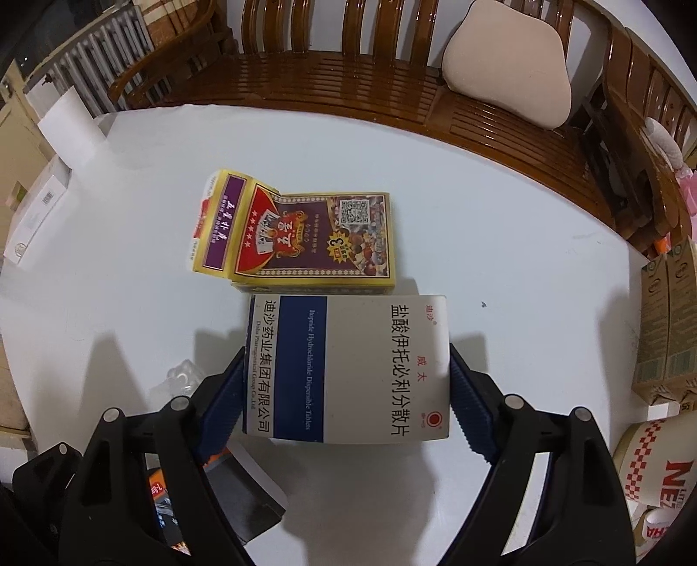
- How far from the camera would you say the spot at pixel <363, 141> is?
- 20 cm
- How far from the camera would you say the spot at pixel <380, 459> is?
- 12 cm
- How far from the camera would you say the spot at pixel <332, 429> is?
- 9 cm
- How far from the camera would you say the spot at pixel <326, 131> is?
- 20 cm
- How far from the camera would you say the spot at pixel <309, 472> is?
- 11 cm
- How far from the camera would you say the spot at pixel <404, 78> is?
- 64 cm
